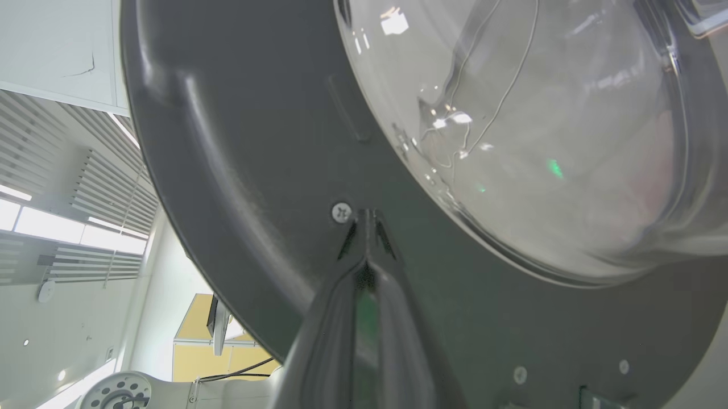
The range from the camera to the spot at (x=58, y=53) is 77.1 centimeters.
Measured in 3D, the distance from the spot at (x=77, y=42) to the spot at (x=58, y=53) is 6.4 centimeters.
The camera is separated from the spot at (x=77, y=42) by 77.3 centimeters.
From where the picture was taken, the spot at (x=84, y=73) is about 79.2 centimeters away.
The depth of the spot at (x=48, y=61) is 76.0 centimeters.
